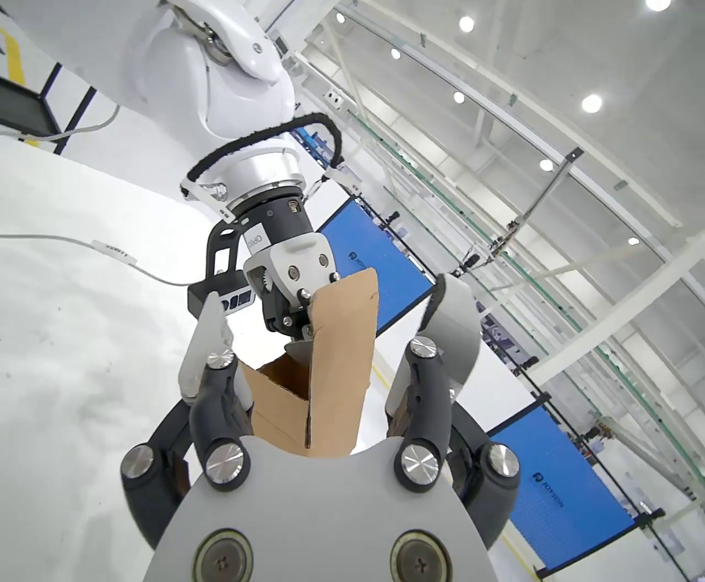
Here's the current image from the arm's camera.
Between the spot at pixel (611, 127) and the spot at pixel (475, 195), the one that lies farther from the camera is the spot at pixel (475, 195).
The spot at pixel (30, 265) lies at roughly 0.28 m from the camera.
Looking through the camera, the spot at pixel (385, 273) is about 2.76 m away.
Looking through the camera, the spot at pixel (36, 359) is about 0.23 m away.
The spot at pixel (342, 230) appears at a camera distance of 2.96 m.
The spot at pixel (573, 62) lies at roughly 2.92 m from the camera.
